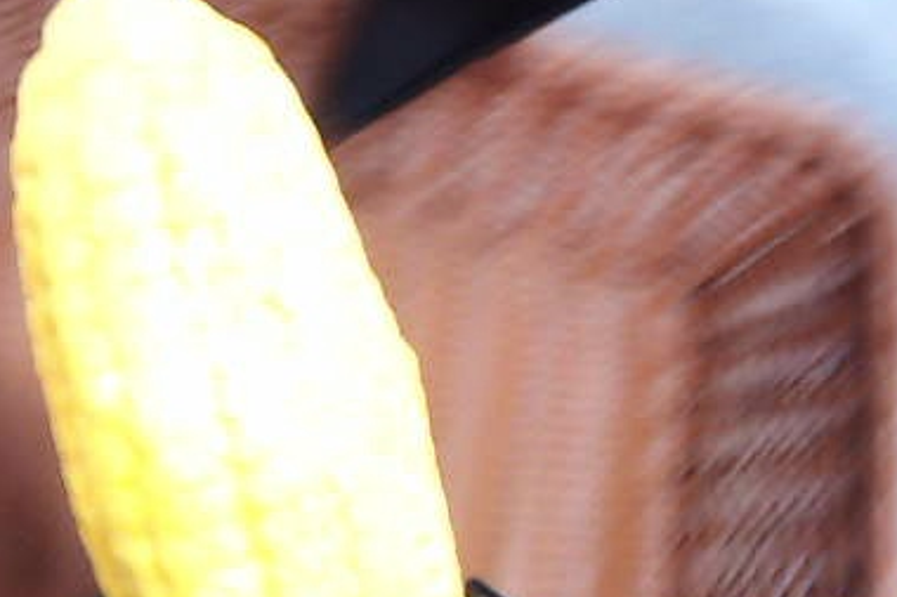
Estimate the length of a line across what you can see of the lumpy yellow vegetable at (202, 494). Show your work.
True size: about 3.5 cm
Endpoints: (79, 525), (430, 439)
Apparent size = sqrt((430 - 79)^2 + (525 - 439)^2) = 361 px
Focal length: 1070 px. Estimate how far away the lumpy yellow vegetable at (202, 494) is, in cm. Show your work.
Depth = focal length * true size / apparent size = 1070 * 3.5 / 361 = 10.4 cm
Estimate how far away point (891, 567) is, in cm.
25.7
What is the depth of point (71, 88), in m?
0.099
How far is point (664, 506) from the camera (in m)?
0.312
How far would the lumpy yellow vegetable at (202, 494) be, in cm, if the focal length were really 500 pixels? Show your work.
Depth = focal length * true size / apparent size = 500 * 3.5 / 361 = 4.8 cm
